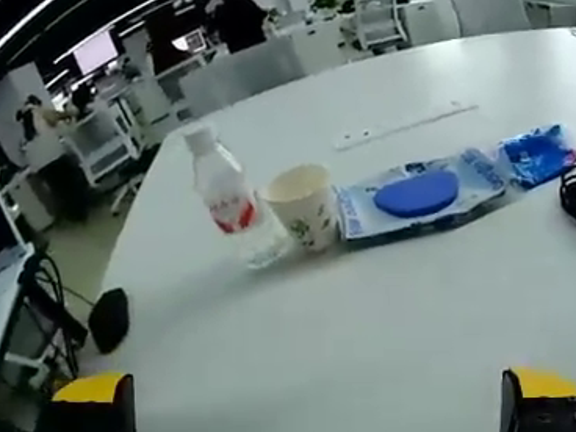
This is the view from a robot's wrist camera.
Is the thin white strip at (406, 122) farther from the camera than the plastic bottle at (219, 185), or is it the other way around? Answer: thin white strip
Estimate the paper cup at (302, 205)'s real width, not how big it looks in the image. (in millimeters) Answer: 63
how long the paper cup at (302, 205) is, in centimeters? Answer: 9.3
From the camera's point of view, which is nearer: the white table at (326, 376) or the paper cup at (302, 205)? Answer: white table
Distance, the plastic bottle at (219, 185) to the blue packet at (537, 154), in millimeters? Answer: 413
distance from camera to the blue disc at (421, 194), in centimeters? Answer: 38.4
